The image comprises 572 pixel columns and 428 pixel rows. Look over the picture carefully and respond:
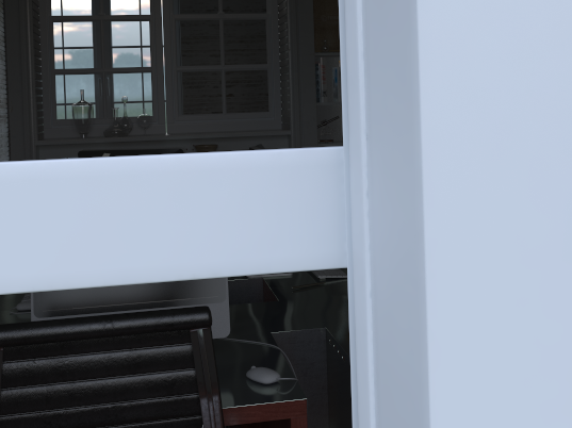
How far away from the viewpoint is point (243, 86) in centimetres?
609

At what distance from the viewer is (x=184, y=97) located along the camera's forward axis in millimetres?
6045

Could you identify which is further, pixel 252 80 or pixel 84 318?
pixel 252 80

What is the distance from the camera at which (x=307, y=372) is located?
2853mm

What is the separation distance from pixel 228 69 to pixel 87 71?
0.86 m

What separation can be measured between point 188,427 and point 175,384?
0.10m

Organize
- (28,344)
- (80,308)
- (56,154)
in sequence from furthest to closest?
(56,154)
(80,308)
(28,344)

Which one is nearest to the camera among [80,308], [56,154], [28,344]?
[28,344]

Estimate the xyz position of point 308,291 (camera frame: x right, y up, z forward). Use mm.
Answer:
(80, -268, 3371)

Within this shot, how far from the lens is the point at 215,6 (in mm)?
6007

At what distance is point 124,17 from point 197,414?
436 centimetres

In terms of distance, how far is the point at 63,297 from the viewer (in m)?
2.45

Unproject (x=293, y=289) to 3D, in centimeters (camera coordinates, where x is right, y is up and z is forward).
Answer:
(3, -26, 341)

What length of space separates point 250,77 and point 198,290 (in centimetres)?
375

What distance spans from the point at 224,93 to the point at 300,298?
3025 mm

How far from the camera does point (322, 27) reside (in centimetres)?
590

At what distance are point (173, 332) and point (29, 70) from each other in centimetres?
401

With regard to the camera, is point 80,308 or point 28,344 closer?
point 28,344

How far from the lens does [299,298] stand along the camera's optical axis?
326 centimetres

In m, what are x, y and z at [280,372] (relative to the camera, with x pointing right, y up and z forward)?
(-0.01, -0.39, 2.43)

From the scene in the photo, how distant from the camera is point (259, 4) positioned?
6043 millimetres

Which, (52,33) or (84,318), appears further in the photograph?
(52,33)

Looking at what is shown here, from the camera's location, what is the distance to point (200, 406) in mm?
1920
